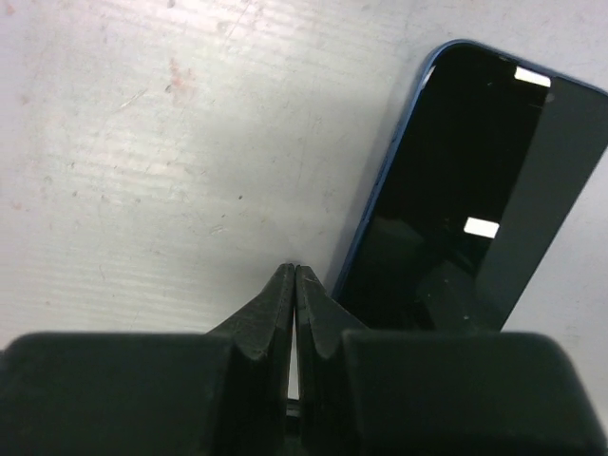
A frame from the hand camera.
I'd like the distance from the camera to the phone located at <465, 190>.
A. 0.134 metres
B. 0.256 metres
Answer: A.
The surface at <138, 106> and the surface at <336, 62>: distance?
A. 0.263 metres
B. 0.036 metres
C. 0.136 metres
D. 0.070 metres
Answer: D.
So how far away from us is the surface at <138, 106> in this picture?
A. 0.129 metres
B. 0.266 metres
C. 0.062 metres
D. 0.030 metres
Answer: A.
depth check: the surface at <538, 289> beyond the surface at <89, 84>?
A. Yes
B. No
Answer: A.
